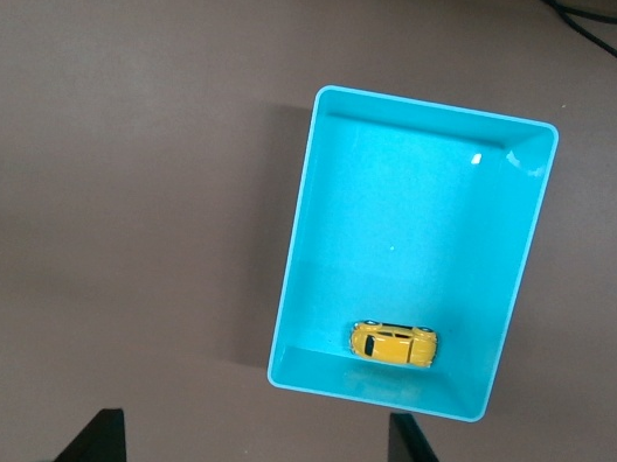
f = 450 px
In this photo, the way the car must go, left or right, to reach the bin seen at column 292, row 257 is left.
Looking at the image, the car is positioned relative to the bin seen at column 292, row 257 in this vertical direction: down.
